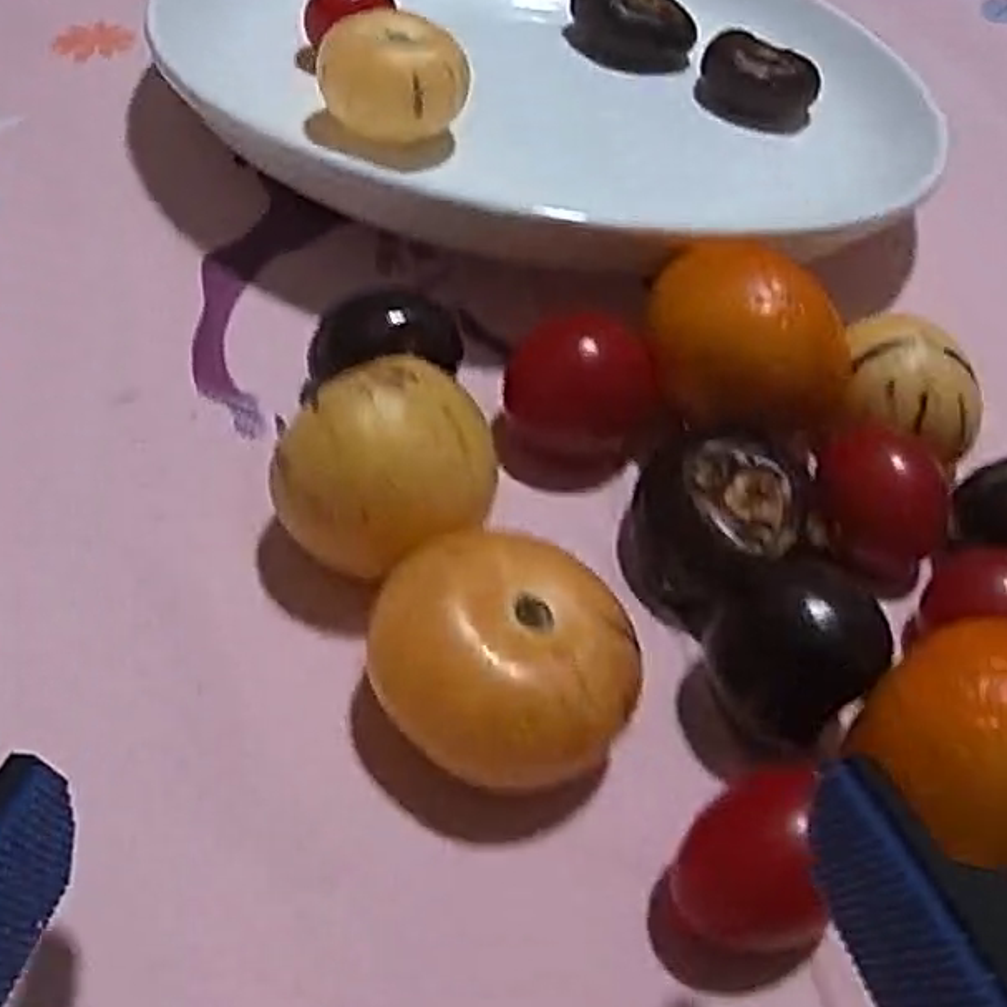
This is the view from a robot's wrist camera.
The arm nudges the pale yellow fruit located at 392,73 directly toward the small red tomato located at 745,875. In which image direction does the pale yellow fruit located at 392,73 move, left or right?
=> right
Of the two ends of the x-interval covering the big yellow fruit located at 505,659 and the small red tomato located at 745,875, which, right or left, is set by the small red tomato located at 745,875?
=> right
